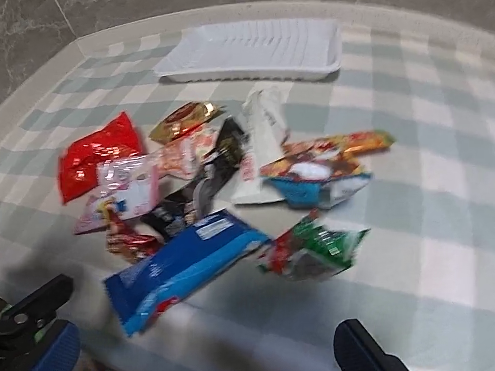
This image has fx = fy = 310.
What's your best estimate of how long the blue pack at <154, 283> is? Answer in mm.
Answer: about 118 mm
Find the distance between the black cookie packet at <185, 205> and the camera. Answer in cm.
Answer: about 24.6 cm
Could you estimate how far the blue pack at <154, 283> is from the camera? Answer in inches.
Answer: about 8.4 in
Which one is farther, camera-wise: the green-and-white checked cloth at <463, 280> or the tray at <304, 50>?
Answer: the tray
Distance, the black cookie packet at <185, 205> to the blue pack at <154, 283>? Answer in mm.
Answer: about 69 mm
